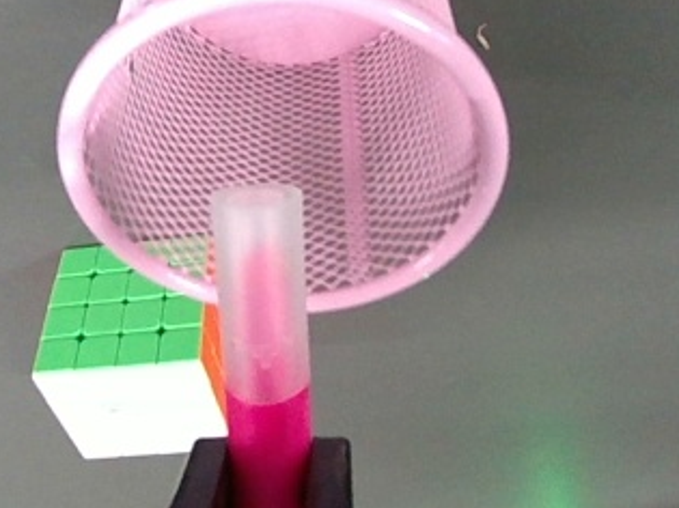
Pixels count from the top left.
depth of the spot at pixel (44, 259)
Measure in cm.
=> Approx. 32.7 cm.
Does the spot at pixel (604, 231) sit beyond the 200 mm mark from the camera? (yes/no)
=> Yes.
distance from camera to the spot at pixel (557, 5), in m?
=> Approx. 0.248 m.
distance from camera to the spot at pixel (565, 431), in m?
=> Approx. 0.438 m.
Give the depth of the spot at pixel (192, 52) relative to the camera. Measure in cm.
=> Approx. 23.8 cm.
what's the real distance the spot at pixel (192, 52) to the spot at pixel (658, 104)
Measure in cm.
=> Approx. 15.4 cm.
